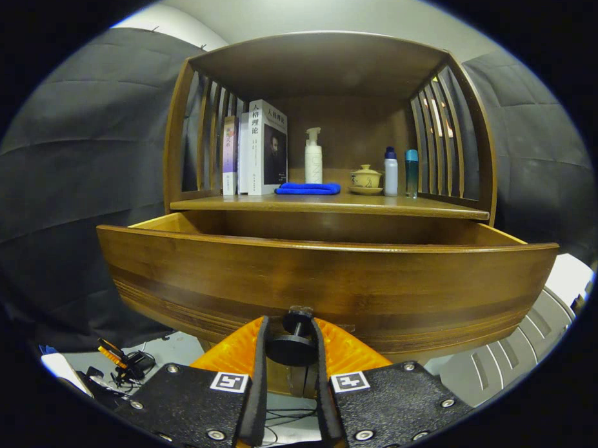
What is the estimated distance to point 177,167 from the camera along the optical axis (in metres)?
0.333

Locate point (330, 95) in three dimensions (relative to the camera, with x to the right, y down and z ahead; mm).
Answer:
(106, -473, 550)

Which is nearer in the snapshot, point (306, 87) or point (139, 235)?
point (139, 235)

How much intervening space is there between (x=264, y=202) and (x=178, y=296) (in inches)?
7.44

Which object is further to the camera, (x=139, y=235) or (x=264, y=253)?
(x=139, y=235)

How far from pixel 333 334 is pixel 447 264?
0.087 m

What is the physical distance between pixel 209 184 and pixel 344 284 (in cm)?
43.8

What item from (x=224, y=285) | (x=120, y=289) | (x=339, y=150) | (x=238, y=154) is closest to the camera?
(x=224, y=285)

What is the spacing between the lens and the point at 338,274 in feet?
0.400

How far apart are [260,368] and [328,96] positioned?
0.734 m

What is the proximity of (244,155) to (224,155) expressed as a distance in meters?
0.056

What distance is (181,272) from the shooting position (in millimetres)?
150

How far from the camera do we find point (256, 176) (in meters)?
0.457

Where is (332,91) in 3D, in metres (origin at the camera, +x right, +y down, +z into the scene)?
(0.108, -0.468, 0.523)

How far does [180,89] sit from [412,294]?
19.39 inches

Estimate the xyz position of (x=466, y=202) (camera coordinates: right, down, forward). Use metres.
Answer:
(0.302, -0.048, 0.290)

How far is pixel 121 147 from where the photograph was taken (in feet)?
1.994

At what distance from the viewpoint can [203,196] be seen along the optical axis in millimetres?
432

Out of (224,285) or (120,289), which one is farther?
(120,289)

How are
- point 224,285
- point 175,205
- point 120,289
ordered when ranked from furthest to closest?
point 175,205 → point 120,289 → point 224,285

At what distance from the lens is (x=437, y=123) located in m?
0.363

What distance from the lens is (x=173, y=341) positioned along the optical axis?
0.751 meters

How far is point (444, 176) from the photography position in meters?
0.391
